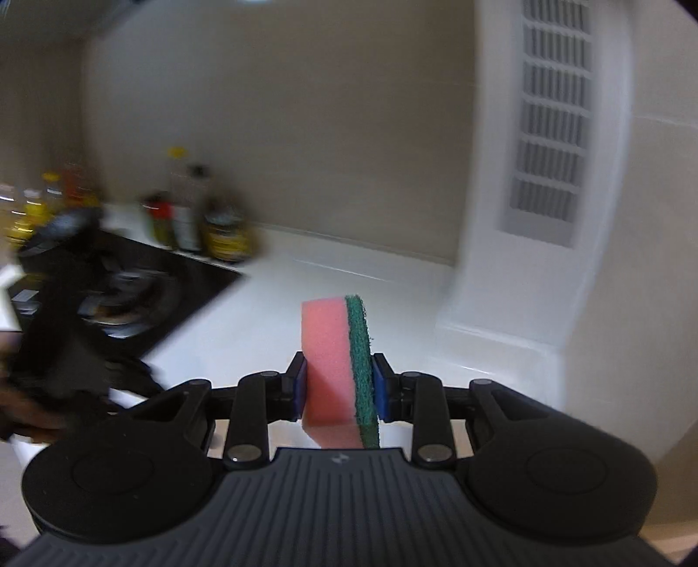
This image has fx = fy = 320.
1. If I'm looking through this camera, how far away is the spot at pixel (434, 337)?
About 0.431 m.
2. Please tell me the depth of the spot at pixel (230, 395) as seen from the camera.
About 0.092 m.
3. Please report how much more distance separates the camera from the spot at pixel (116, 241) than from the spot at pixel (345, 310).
About 0.585 m.
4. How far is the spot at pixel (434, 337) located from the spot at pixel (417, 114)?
About 0.304 m.
